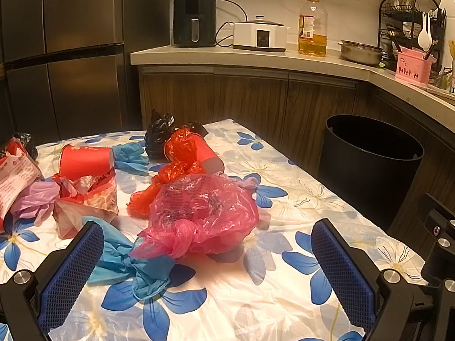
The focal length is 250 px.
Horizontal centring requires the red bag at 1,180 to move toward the right.
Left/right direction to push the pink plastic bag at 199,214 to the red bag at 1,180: left.
